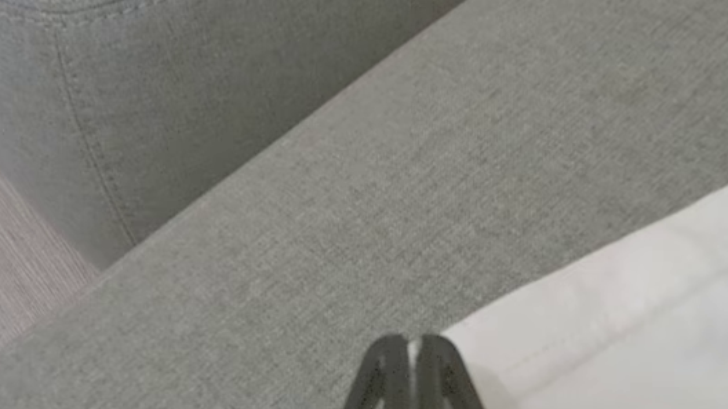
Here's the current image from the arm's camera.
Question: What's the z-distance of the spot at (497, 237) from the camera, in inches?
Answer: 6.7 inches

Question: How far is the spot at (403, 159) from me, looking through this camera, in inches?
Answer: 7.7 inches

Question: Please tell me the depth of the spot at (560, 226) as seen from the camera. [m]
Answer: 0.168 metres

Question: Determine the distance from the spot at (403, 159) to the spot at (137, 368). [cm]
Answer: 9.1 centimetres

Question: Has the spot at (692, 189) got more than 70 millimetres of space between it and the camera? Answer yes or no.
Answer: yes

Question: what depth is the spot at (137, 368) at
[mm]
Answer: 172 millimetres

